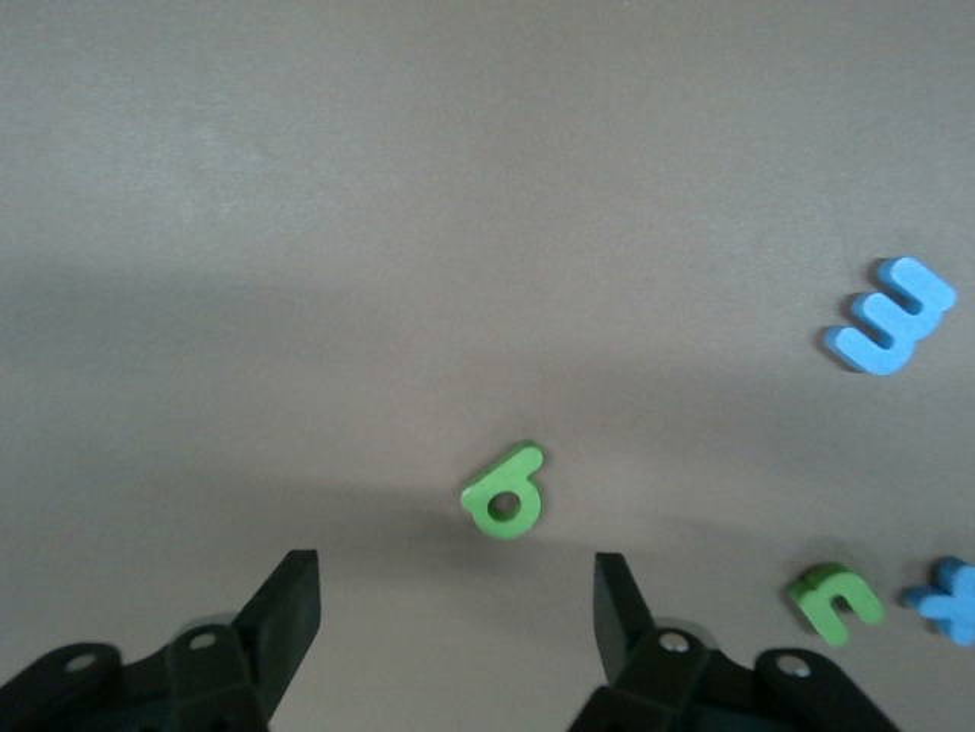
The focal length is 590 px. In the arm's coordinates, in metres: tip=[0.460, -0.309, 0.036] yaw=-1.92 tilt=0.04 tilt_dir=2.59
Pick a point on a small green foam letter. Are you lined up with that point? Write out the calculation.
Small green foam letter: pixel (509, 476)
Spot straight below the gripper: (464, 531)
Error right in the picture ≈ 0.016 m
Error up in the picture ≈ 0.023 m
Picture right, in the arm's axes = (cos(yaw), sin(yaw)) = (cos(-1.92), sin(-1.92)) = (-0.342, -0.940)
Picture up, in the arm's axes = (-sin(yaw), cos(yaw)) = (0.940, -0.342)
Move = error right × picture right + error up × picture up = 0.016 × (-0.342, -0.940) + 0.023 × (0.940, -0.342) = (0.016, -0.023) m
New position = tip + move = (0.460, -0.309) + (0.016, -0.023) = (0.476, -0.332) m
Distance to move = √(0.016² + (-0.023)²) = 0.028 m
Lined up (within 0.02 m)? 0.028 ≥ 0.02, so no
